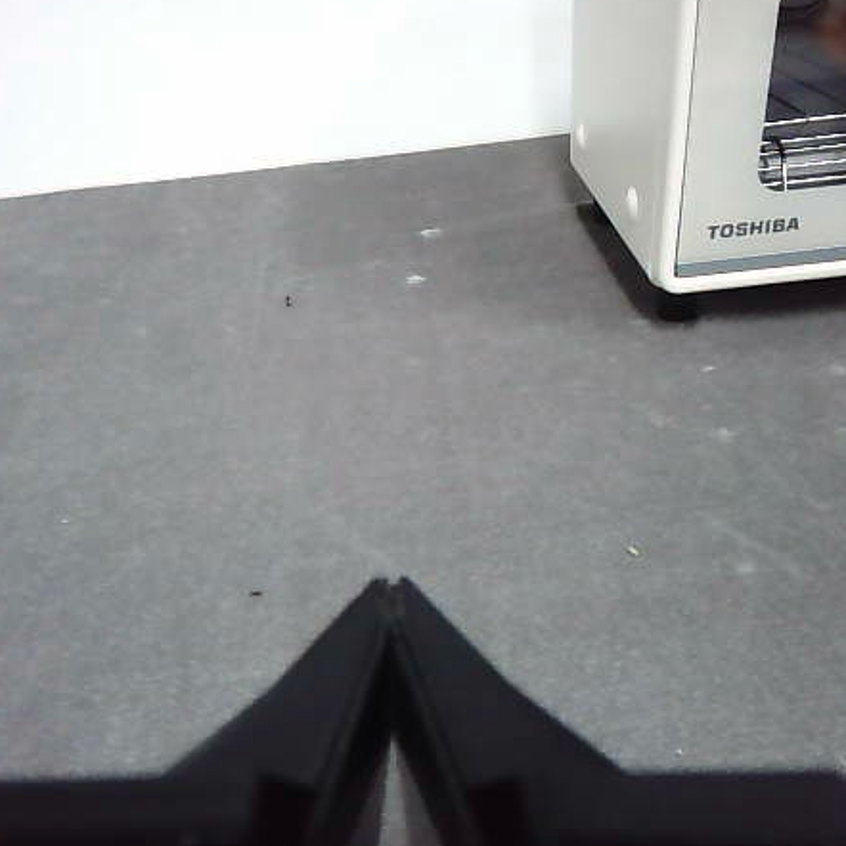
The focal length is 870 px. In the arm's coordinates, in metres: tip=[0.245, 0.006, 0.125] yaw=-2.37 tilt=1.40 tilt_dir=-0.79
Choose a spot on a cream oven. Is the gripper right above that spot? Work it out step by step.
Cream oven: at (781, 125)
Going straight down, the gripper lands: below the picture
Gap right in the picture ≈ 0.165 m
Gap up in the picture ≈ 0.289 m
Picture right, in the arm's axes = (cos(yaw), sin(yaw)) = (cos(-2.37), sin(-2.37)) = (-0.717, -0.697)
Picture up, in the arm's axes = (-sin(yaw), cos(yaw)) = (0.697, -0.717)
Move = gap right · picture right + gap up · picture up = 0.165 · (-0.717, -0.697) + 0.289 · (0.697, -0.717) = (0.083, -0.322) m
Target = tip + move = (0.245, 0.006) + (0.083, -0.322) = (0.328, -0.316) m
Distance to move = √(0.083² + (-0.322)²) = 0.333 m
Lined up (within 0.02 m)? 0.333 ≥ 0.02, so no
